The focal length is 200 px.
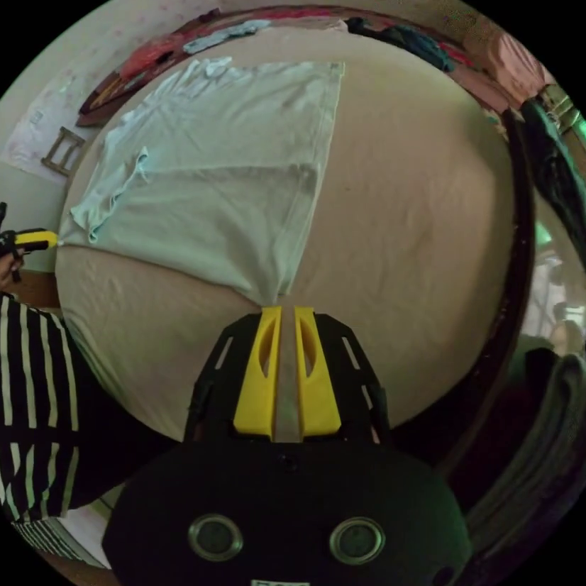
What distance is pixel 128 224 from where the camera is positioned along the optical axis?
0.824 ft

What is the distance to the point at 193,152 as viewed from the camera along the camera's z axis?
249mm

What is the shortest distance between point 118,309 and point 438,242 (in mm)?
463

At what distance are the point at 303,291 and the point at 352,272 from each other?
57mm

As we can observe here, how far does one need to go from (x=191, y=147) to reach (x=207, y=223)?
6.46 inches

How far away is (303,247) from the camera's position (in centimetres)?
21.4

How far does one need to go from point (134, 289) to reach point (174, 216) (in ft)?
0.408

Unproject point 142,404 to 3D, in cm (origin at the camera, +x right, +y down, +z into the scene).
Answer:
(-23.8, 17.1, 22.8)

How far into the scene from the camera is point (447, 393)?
0.609 feet

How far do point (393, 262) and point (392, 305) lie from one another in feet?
0.155

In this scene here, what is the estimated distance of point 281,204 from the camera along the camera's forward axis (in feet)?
0.721

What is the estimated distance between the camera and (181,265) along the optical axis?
23.1 cm

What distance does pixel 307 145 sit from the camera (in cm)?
22.5

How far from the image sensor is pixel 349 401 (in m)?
0.063

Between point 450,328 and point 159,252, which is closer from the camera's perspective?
point 450,328

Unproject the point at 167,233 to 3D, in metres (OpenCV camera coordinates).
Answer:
(-0.173, -0.085, 0.237)

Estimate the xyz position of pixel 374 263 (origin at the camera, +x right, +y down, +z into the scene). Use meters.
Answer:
(0.089, -0.033, 0.205)

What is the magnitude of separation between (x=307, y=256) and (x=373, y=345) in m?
0.119

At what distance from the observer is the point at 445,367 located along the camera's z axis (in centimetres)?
18.8
